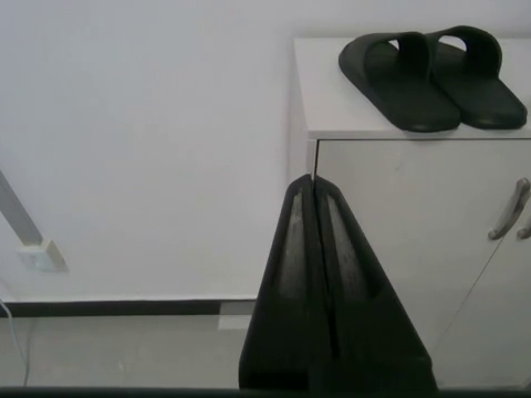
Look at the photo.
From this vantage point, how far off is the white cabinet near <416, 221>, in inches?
about 15 in
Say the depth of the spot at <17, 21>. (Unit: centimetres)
about 49 cm
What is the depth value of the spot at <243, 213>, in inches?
about 28 in
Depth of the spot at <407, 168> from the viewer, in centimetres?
about 33 cm
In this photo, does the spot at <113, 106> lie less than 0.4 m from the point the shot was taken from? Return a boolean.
false
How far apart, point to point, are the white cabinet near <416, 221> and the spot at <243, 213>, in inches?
about 16 in
